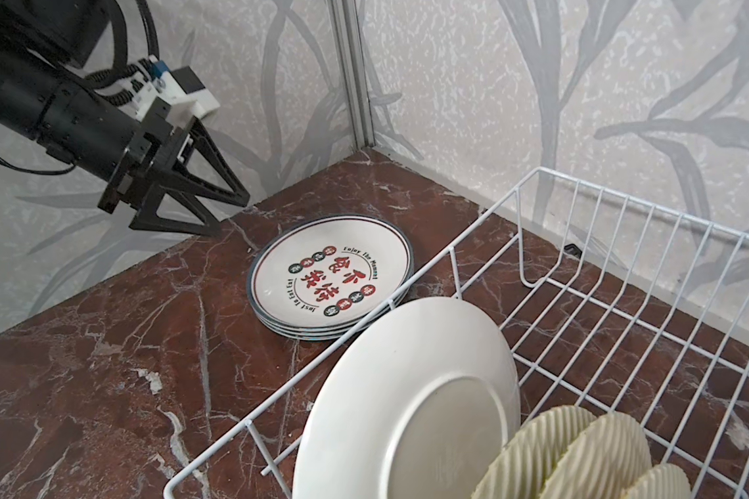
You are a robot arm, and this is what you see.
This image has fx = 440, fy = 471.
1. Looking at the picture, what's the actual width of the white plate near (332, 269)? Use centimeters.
~20.0 centimeters
